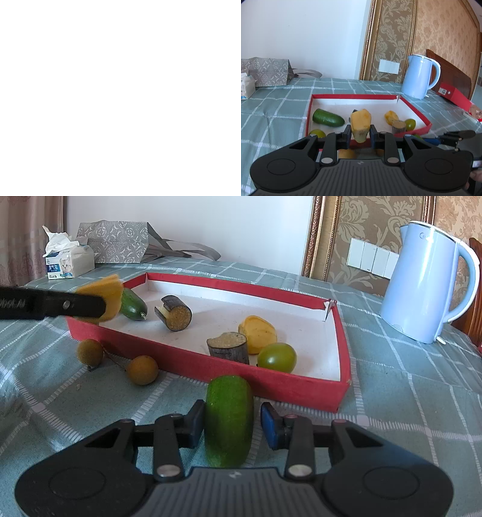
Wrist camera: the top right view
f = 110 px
(1) If I'm looking through this camera, how far away is the red box seen at column 454, row 94?
a) 15cm
b) 55cm
c) 29cm
d) 107cm
Solution: b) 55cm
(2) Let me know the depth of the red tray seen at column 355, row 95.
a) 37cm
b) 53cm
Solution: a) 37cm
(3) The yellow fruit chunk seen at column 360, row 123 — depth?
a) 7cm
b) 4cm
c) 14cm
d) 2cm
Solution: c) 14cm
(4) i need the depth for the spot at pixel column 315, row 123
a) 11cm
b) 25cm
c) 5cm
d) 54cm
Solution: b) 25cm
(5) Which of the spot at pixel column 325, row 94 or the spot at pixel column 339, row 83 is the shorter distance from the camera?
a) the spot at pixel column 325, row 94
b) the spot at pixel column 339, row 83
Solution: a) the spot at pixel column 325, row 94
